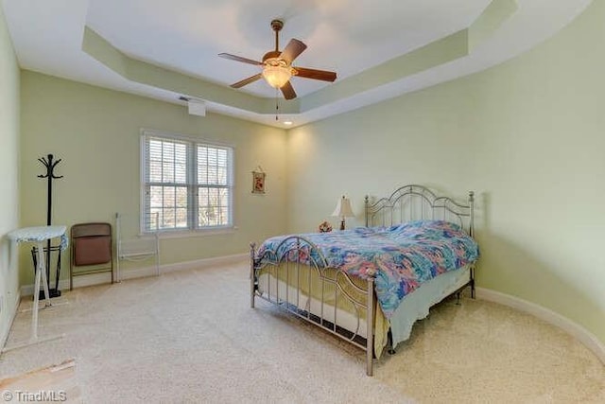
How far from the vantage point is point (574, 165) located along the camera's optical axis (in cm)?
258

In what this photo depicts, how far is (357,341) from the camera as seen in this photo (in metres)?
2.40

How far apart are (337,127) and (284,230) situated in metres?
2.36

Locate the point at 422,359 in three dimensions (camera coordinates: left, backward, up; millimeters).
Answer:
(-891, -2189, -1170)

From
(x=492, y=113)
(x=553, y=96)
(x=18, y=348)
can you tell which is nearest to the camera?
(x=18, y=348)

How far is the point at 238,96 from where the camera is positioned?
4.83 m

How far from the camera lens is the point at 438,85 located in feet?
12.5

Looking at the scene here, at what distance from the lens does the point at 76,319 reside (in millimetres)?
2865

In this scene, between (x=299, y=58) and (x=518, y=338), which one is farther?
(x=299, y=58)

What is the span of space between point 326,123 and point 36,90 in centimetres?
405

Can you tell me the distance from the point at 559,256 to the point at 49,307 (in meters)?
5.16

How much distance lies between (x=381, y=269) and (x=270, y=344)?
111 cm

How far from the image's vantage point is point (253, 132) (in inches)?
221

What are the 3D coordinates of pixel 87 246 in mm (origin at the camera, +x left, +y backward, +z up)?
(2779, -3795, -574)

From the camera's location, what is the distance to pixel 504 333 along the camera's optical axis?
2.60 meters

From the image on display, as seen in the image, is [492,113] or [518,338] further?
[492,113]

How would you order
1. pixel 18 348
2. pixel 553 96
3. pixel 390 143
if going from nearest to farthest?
pixel 18 348
pixel 553 96
pixel 390 143

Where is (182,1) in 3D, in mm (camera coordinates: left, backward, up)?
(1063, -2611, 1782)

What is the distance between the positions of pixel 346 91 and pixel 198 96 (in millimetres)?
2200

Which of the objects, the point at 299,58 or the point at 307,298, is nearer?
the point at 307,298

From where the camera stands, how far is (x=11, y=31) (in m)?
2.65

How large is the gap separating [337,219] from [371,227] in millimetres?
971

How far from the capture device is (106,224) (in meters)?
4.01
